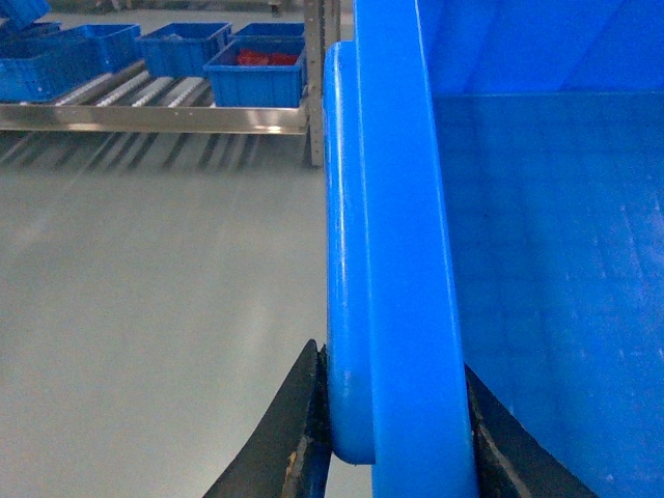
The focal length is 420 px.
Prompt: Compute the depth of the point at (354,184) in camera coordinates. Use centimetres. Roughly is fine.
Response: about 8 centimetres

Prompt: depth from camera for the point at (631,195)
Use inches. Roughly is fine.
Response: about 10 inches

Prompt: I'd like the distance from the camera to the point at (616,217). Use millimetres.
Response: about 254 millimetres

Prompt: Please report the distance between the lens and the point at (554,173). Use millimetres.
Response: about 265 millimetres

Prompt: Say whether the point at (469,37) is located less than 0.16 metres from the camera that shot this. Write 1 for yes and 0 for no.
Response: 0

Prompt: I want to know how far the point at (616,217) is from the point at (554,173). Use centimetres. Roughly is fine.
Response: about 4 centimetres

